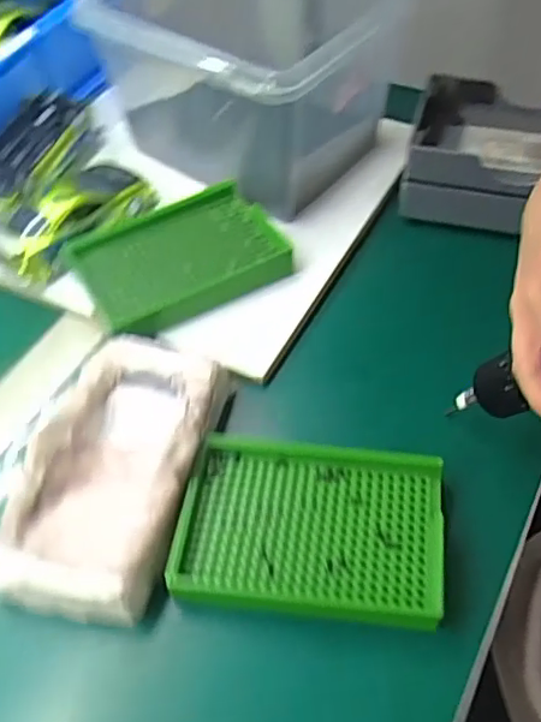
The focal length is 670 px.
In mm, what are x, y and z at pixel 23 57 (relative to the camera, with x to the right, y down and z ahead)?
(-189, -231, 548)

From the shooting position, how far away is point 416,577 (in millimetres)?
334

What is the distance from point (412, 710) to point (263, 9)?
52.0 cm

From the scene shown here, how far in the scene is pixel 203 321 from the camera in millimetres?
459

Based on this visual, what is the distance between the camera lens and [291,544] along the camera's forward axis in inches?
13.82

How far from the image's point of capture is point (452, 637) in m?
0.33

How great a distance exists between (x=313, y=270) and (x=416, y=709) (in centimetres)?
29.7

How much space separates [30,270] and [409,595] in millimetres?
336

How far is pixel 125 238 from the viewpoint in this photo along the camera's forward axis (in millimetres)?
495

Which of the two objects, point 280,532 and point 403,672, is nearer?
point 403,672

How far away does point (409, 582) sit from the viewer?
33.3 centimetres

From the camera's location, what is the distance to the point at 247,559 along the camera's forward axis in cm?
34.8

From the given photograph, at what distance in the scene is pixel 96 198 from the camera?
19.63 inches

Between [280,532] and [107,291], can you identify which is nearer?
[280,532]

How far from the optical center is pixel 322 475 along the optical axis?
1.236 ft

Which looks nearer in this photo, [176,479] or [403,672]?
[403,672]

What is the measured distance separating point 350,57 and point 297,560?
0.31 metres

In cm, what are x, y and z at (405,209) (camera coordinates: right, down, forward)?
(10.1, -11.2, 51.3)

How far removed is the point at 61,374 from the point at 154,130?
9.39 inches

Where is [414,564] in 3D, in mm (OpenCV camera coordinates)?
(74, 105, 339)

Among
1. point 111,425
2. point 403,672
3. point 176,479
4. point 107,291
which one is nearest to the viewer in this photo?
point 403,672

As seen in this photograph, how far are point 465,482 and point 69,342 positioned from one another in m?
0.28

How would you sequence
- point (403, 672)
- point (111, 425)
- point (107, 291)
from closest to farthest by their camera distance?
point (403, 672)
point (111, 425)
point (107, 291)
